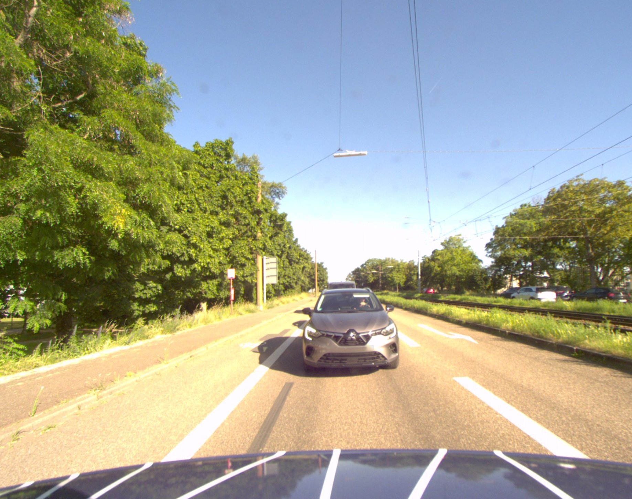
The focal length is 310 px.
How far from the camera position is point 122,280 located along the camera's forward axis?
10.8 metres

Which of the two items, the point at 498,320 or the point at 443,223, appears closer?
the point at 498,320

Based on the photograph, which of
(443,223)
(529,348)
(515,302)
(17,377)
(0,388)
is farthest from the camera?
(443,223)

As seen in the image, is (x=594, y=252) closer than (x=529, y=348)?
No

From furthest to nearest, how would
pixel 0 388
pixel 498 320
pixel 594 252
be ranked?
pixel 594 252
pixel 498 320
pixel 0 388

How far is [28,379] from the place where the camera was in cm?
642

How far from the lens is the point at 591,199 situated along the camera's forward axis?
30313 mm

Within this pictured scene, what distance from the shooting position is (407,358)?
7.06 meters

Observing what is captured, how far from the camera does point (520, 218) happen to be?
42835 mm

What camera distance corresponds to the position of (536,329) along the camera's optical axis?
24.7 feet

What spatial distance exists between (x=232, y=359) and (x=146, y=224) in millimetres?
3782

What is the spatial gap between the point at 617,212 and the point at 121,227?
141 feet

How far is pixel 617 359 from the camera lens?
5197mm

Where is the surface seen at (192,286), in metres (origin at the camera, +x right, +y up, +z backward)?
(-5.83, -1.86, -15.35)

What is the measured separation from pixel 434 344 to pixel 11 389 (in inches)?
373

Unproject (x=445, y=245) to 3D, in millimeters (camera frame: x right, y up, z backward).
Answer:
(28946, 724, -68175)

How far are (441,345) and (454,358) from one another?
1.66m

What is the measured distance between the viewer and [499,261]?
48970 mm

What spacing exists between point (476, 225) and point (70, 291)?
25366 millimetres

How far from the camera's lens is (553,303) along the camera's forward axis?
1817 centimetres

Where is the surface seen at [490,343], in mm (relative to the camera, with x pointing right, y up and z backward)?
(5068, -2701, -8430)

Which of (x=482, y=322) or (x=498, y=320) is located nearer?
(x=498, y=320)

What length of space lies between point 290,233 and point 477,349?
41711 millimetres
